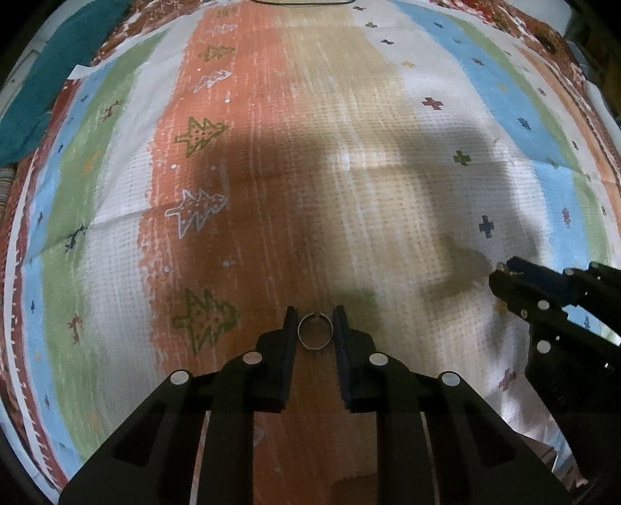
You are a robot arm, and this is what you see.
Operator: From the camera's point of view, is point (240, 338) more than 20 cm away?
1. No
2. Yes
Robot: 1
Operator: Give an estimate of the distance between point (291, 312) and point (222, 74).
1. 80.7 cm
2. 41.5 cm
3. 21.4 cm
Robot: 3
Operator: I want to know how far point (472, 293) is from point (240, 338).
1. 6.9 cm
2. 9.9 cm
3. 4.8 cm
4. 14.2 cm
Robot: 4
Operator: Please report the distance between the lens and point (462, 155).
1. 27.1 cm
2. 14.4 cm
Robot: 2
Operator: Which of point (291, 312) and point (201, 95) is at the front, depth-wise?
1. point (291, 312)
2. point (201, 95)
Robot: 1
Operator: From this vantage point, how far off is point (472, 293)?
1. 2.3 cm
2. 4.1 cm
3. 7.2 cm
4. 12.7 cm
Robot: 4
